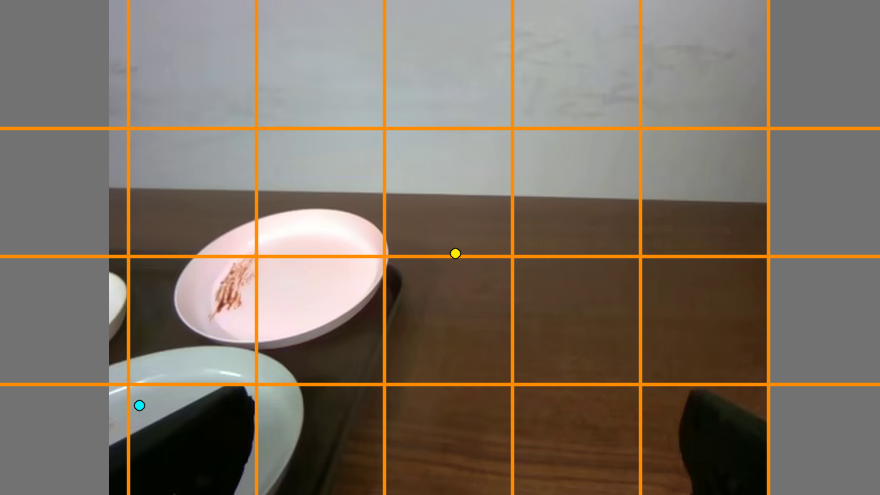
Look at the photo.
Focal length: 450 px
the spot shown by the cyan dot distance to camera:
31 cm
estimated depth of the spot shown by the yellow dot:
49 cm
